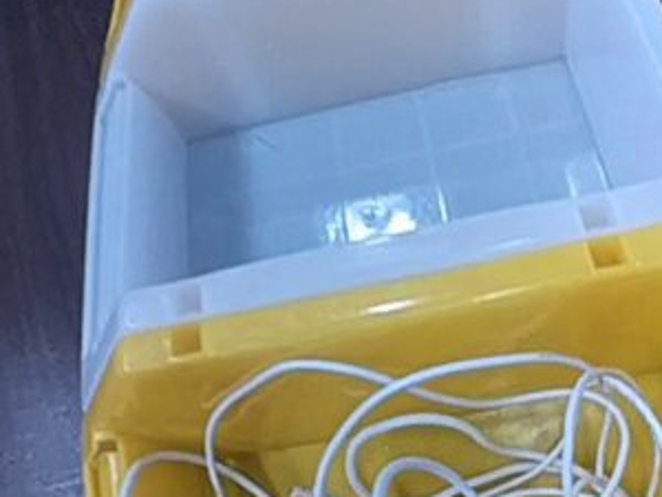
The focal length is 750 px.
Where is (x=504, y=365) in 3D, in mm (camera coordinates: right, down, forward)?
(40, 27, 170)

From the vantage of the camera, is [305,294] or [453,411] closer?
[305,294]

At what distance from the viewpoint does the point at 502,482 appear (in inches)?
7.62

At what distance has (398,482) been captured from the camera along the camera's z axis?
20.4 centimetres

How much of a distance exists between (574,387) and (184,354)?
0.097 meters

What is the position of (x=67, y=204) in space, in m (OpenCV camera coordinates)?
(-0.106, -0.018, 0.288)

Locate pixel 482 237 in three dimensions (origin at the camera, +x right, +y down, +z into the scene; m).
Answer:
(0.031, -0.002, 0.152)

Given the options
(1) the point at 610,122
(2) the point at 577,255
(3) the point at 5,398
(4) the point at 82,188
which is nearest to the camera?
(2) the point at 577,255

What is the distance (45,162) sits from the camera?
0.302 meters

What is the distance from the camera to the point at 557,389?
0.612 feet

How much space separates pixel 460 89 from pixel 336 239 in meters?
0.072

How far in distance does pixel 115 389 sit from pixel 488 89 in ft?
0.549

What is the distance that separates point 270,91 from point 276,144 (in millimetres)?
21

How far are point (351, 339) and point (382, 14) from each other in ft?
0.413

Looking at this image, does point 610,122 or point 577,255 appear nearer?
point 577,255

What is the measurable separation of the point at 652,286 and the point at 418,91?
14.3 cm

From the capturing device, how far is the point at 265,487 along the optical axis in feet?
0.701

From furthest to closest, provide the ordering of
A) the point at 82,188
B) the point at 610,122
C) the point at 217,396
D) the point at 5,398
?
the point at 82,188 > the point at 5,398 > the point at 610,122 > the point at 217,396

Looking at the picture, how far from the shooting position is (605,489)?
0.586 feet

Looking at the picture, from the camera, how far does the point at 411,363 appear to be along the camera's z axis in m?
0.163

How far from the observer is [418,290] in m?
0.149

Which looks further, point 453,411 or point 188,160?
point 188,160

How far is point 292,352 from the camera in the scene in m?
0.154
